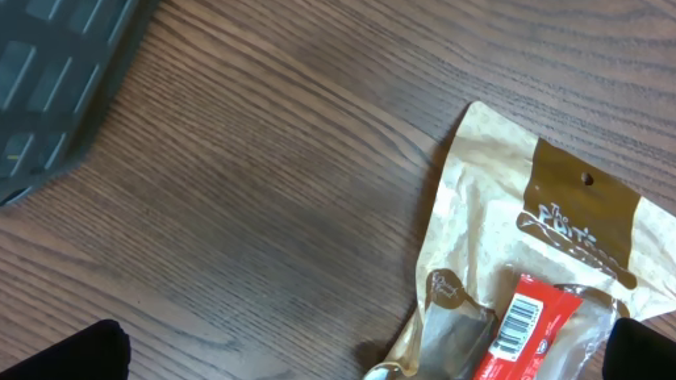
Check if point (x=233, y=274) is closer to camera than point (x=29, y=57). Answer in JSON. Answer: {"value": false}
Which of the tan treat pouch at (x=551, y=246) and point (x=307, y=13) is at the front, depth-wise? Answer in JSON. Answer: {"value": "tan treat pouch at (x=551, y=246)"}
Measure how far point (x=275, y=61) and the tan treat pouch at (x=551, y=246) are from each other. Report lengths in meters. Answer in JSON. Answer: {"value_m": 0.177}
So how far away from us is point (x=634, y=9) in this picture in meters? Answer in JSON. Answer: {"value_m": 0.229}
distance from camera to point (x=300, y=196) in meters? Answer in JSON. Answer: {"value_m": 0.248}
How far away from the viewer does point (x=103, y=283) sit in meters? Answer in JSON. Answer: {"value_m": 0.259}
